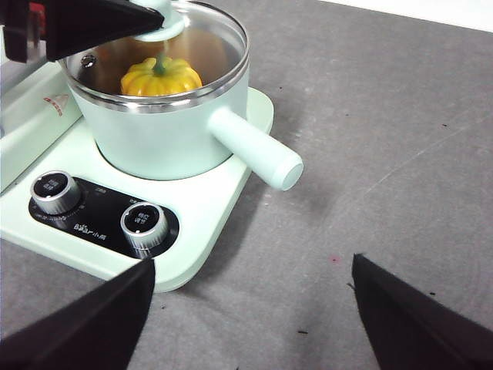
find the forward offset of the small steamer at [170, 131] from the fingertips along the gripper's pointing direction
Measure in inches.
6.6 inches
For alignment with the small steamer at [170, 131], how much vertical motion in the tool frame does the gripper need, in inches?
0.4 inches up
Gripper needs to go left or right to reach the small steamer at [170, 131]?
left
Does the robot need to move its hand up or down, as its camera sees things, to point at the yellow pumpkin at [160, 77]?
up
